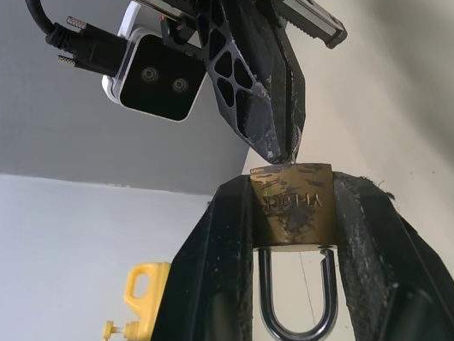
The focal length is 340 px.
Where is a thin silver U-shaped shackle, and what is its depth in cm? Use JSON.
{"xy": [293, 339], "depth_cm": 9.3}
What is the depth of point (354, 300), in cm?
7.5
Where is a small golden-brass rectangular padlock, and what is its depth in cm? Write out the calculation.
Pixel: (295, 192)
Edges: (261, 209), (334, 205)
Span in pixels = √((334 - 261)² + (209 - 205)²) = 73 px
Actual span ≈ 2.0 cm
Distance from the camera = focal length × actual span / span in pixels = 340 × 2.0 / 73 = 9.3 cm
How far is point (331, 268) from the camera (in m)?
0.096
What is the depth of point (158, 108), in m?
0.168
